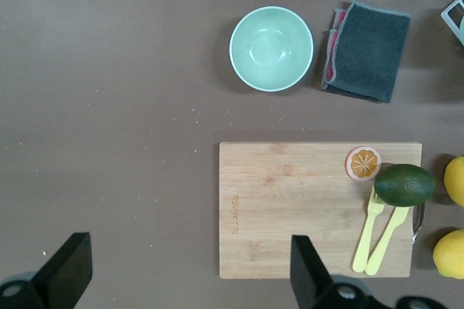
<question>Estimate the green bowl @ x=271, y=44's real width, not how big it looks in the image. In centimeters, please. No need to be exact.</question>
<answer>12 centimeters</answer>
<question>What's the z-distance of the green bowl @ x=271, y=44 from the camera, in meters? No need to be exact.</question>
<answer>0.52 meters</answer>
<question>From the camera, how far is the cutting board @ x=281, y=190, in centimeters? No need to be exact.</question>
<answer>56 centimeters</answer>
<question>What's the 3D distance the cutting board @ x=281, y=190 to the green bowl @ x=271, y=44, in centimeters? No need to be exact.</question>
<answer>24 centimeters</answer>
